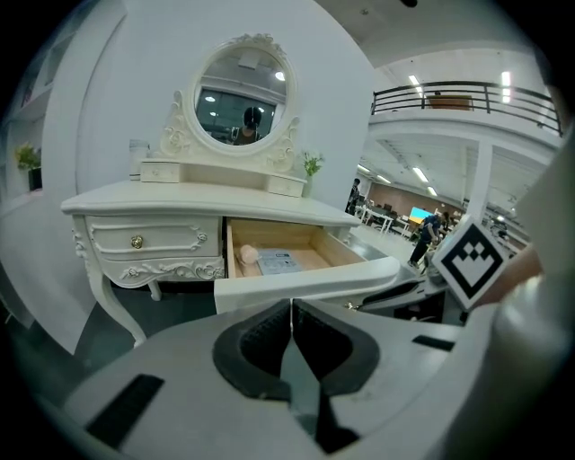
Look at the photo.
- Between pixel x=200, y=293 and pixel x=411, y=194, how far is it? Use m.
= 6.66
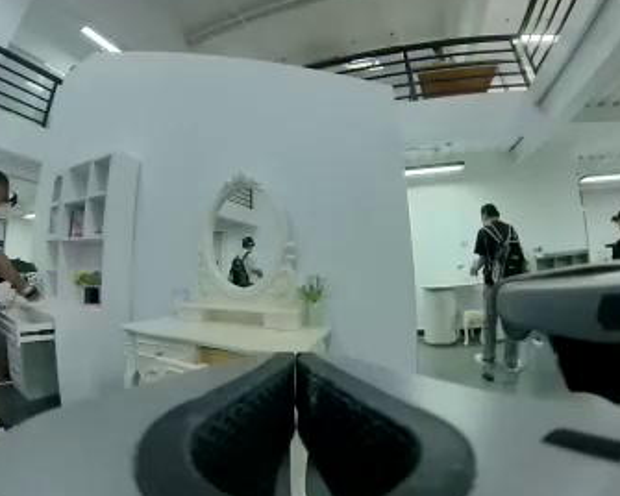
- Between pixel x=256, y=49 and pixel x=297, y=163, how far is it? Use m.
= 5.34
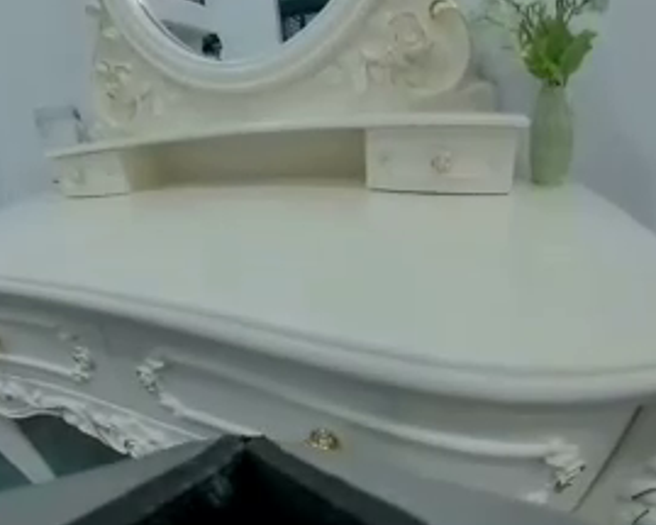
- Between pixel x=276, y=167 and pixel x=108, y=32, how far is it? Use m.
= 0.41
